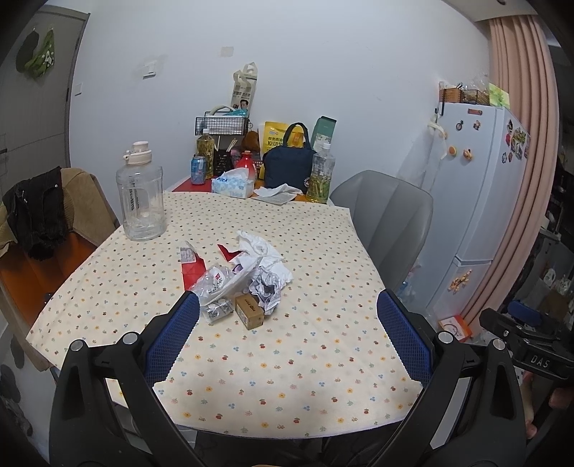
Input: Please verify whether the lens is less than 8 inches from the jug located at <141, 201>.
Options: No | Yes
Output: No
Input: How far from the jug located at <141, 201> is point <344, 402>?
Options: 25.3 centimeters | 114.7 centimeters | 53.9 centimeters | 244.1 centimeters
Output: 53.9 centimeters
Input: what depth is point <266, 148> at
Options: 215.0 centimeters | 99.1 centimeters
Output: 99.1 centimeters
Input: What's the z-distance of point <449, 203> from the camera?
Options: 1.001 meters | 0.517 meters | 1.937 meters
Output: 1.001 meters
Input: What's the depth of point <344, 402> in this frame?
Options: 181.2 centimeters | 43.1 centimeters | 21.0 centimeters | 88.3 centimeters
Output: 21.0 centimeters
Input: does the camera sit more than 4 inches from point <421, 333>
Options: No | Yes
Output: No
